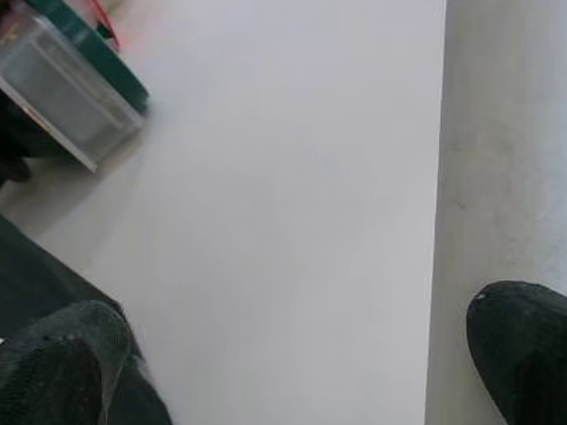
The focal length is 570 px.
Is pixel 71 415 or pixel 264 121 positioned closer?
pixel 71 415

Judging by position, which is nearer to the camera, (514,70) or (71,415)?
(71,415)

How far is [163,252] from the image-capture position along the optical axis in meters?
0.83

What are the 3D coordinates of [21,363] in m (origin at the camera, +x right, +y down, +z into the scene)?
(-0.033, 0.019, 0.069)

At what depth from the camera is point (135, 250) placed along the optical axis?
0.84m

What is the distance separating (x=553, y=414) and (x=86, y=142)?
0.89 metres

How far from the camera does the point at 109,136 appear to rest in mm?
891

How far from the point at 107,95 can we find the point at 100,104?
1.9 centimetres

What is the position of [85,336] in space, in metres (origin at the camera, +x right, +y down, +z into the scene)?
(-0.029, 0.018, 0.080)

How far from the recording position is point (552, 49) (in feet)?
0.36

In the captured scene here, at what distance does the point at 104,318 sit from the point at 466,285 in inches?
2.58

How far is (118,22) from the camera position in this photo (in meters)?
1.08

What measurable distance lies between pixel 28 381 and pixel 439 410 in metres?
0.07

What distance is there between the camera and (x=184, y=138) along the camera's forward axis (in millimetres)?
889

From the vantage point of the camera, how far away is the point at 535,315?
0.269 ft

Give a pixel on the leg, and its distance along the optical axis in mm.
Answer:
[527,129], 107 mm

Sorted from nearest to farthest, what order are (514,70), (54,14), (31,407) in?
(31,407) < (514,70) < (54,14)

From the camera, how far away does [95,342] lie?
82mm
